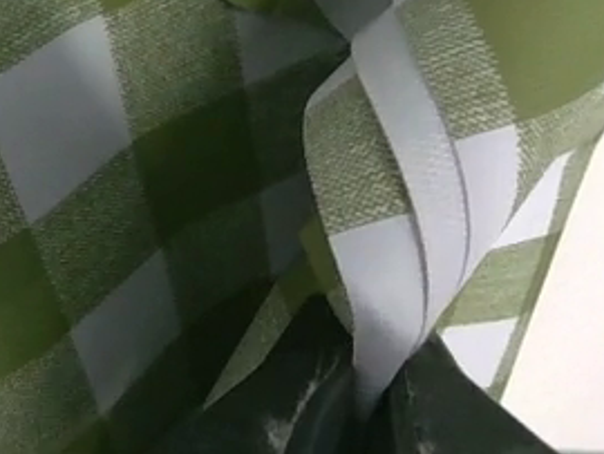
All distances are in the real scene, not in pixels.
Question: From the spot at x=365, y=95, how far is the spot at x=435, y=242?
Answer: 2.0 cm

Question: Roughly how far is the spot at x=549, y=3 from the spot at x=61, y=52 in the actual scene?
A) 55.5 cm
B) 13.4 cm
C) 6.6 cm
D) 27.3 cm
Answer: C) 6.6 cm

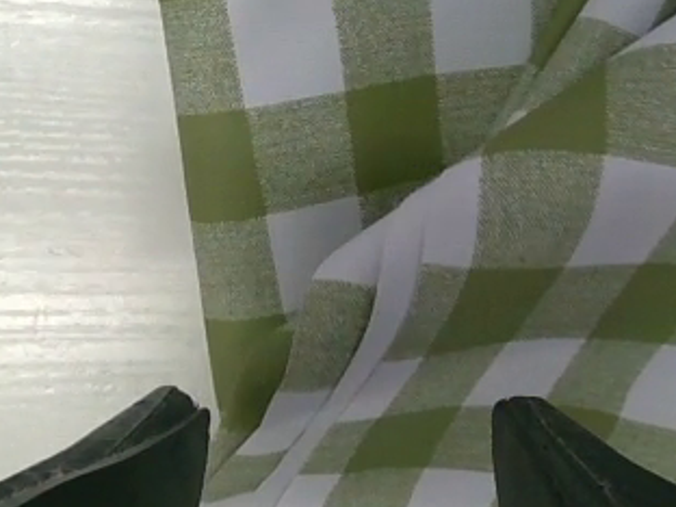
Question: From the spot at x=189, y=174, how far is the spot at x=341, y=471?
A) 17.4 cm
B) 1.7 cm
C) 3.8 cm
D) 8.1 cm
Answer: D) 8.1 cm

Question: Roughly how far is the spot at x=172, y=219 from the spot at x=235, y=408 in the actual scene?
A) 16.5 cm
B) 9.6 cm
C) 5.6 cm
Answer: C) 5.6 cm

